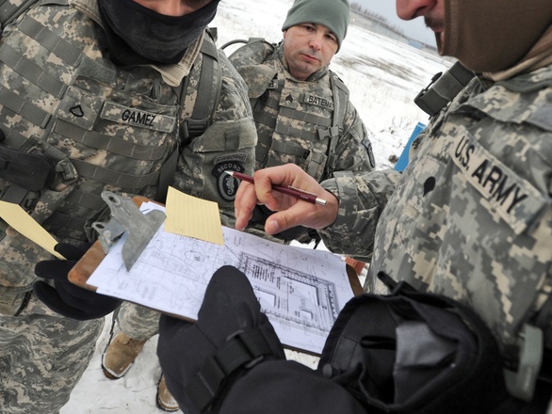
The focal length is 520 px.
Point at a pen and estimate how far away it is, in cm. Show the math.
Location: (283, 189)
Edge pixels: (224, 171), (325, 202)
Size in the image = sqrt((325 - 224)^2 + (202 - 171)^2) = 106 px
Physical size ≈ 13.4 cm
Depth = focal length * physical size / size in the image = 520 * 13.4 / 106 = 65.7 cm
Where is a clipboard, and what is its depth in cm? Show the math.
Location: (98, 258)
Edge pixels: (78, 261), (358, 278)
Size in the image = sqrt((358 - 78)^2 + (278 - 261)^2) = 281 px
Physical size ≈ 28.2 cm
Depth = focal length * physical size / size in the image = 520 * 28.2 / 281 = 52.2 cm
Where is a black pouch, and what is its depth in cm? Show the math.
Location: (414, 360)
Edge pixels: (332, 330), (507, 394)
Size in the image = sqrt((507 - 332)^2 + (394 - 330)^2) = 186 px
Physical size ≈ 13.2 cm
Depth = focal length * physical size / size in the image = 520 * 13.2 / 186 = 36.9 cm
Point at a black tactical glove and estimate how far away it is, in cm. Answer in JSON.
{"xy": [215, 346], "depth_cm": 44.8}
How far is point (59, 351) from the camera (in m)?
0.837
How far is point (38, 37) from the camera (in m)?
0.716
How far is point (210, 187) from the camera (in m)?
0.822
